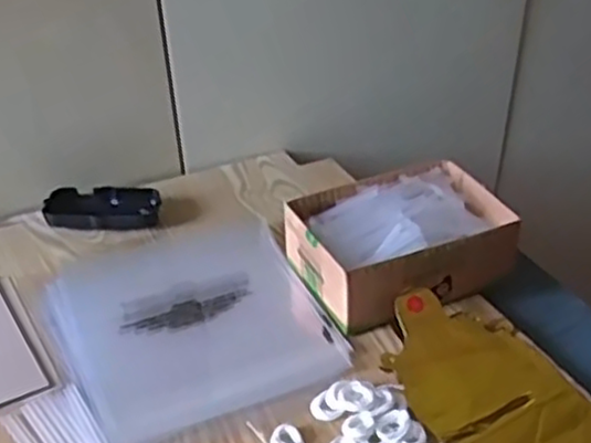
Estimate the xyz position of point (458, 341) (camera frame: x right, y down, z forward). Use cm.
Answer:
(14.3, 10.4, 65.4)

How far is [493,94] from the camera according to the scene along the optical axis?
3.508 ft

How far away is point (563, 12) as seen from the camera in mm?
1352

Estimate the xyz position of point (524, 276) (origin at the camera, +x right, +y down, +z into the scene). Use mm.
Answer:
(239, 58, 785)

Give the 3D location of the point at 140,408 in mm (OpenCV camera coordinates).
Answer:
(-120, 149, 618)

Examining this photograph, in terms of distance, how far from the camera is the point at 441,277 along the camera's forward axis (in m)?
0.69

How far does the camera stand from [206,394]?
62.7 cm

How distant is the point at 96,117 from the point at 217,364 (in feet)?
1.06

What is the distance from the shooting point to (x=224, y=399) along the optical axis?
0.62 meters

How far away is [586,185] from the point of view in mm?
1462

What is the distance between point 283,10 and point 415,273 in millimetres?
367

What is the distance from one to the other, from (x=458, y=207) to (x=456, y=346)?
0.486 ft

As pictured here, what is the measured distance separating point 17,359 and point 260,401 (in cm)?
21.2

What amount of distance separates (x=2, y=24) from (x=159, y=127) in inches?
7.23

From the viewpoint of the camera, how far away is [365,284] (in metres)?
0.65

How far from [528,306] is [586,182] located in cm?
81.6

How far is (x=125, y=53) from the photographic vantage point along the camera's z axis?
836 mm

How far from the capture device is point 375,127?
3.372 ft
